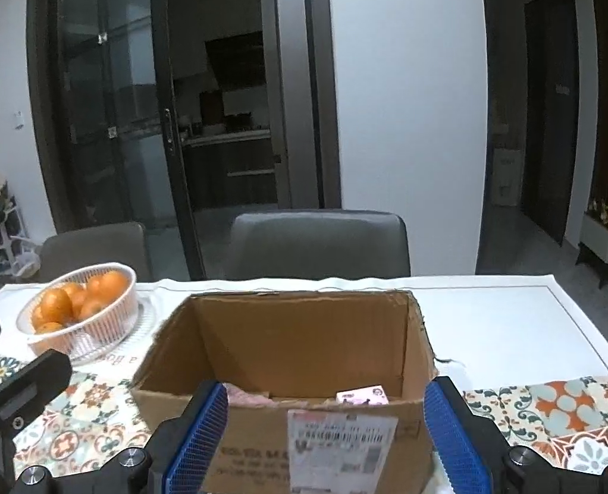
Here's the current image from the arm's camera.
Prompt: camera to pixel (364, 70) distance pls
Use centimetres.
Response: about 124.2 centimetres

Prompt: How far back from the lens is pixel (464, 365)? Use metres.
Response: about 0.432 metres

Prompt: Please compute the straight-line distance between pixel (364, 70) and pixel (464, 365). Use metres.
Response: about 1.149 metres

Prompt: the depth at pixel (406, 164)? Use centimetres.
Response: about 136.2 centimetres

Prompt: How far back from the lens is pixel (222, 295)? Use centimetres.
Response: about 36.5 centimetres

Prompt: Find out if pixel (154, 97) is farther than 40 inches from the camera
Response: yep

